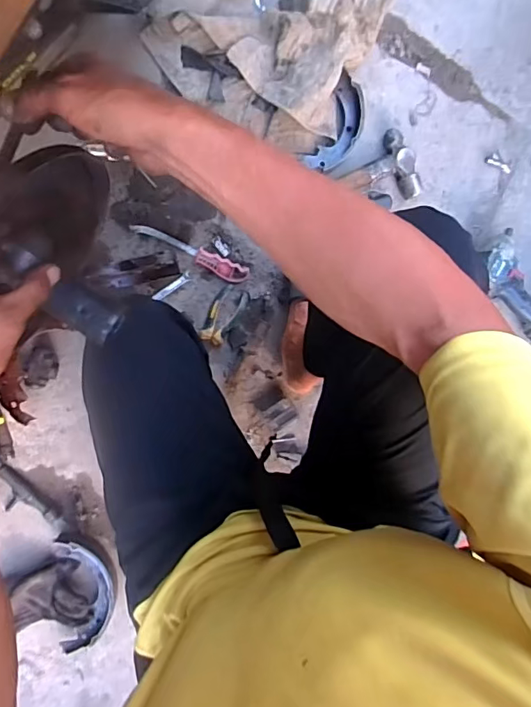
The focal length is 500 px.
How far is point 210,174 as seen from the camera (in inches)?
14.27

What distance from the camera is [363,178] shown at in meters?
0.868

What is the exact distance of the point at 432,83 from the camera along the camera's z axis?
92.7 cm

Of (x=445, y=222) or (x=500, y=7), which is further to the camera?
(x=500, y=7)

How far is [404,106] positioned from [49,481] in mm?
925

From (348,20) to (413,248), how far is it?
0.681 m

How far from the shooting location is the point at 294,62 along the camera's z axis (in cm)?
83.6

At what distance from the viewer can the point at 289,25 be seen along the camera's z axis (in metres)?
0.815

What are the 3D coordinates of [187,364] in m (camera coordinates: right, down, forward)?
(-0.104, 0.014, 0.671)

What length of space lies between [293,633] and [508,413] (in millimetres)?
191

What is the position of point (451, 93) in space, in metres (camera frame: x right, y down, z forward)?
(0.348, -0.485, 0.933)

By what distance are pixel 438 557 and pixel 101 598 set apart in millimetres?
742

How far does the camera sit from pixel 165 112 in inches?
13.54

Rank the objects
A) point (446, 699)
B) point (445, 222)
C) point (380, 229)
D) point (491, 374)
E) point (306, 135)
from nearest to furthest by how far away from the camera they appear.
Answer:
point (446, 699)
point (491, 374)
point (380, 229)
point (445, 222)
point (306, 135)

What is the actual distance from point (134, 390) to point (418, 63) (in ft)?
2.574

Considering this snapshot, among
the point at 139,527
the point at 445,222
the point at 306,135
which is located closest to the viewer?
the point at 445,222

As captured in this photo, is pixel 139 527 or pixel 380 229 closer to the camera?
pixel 380 229

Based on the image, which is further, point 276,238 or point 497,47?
point 497,47

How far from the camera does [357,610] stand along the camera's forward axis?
0.303 meters

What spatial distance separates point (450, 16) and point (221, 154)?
841 millimetres

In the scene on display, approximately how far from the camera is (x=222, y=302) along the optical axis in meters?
0.887

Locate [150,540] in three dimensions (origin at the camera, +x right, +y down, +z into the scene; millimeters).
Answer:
(-146, 237, 634)

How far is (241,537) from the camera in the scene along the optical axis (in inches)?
21.85
